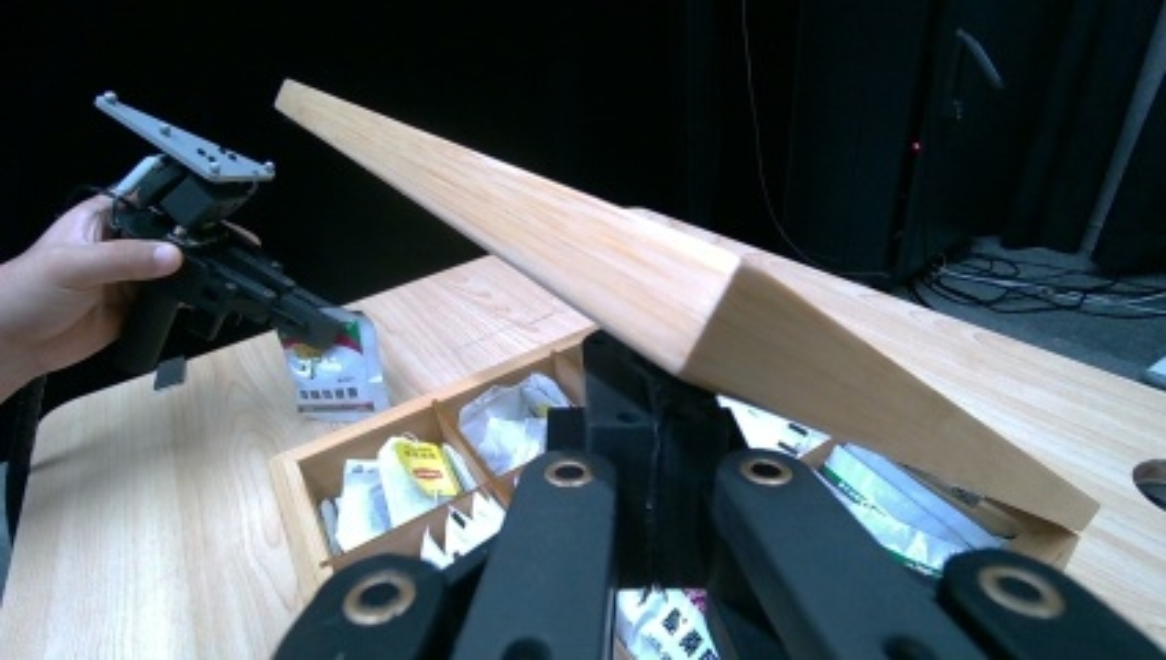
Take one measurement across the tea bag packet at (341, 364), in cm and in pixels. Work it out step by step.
Actual span ≈ 6.0 cm
Opposite edges: (292, 376), (378, 356)
Apparent span = √((378 - 292)² + (376 - 356)²) = 88 px
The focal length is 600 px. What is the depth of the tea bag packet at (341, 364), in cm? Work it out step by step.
Depth = focal length · actual span / apparent span = 600 · 6.0 / 88 = 40.9 cm
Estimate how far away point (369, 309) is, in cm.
55.4
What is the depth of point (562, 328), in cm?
49.2
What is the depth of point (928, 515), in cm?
21.3
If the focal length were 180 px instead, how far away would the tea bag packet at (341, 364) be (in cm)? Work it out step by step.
Depth = focal length · actual span / apparent span = 180 · 6.0 / 88 = 12.3 cm
